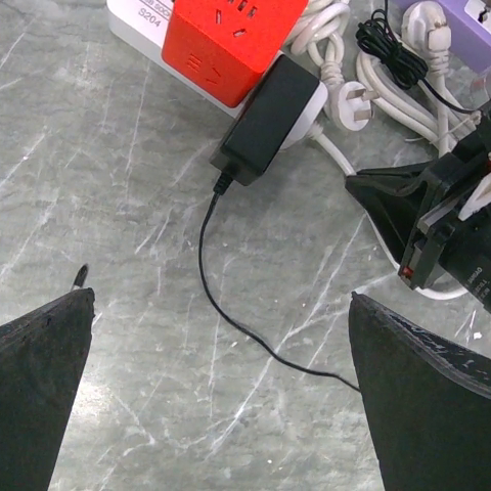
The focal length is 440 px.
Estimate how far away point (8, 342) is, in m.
0.096
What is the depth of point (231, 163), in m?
0.264
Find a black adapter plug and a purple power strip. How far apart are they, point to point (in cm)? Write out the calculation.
Black adapter plug: pixel (252, 142), depth ≈ 25.9 cm
Purple power strip: pixel (481, 46), depth ≈ 34.8 cm
Offset across the image ≈ 21.1 cm
Depth offset = 34.8 − 25.9 = 8.9 cm
Distance = √(offset across the image² + depth offset²) = √(21.1² + 8.9²) = 22.9 cm
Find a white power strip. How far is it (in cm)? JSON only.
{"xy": [140, 25], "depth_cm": 28.5}
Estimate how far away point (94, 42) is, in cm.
30.9
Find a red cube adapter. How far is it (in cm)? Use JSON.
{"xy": [227, 35], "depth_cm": 23.5}
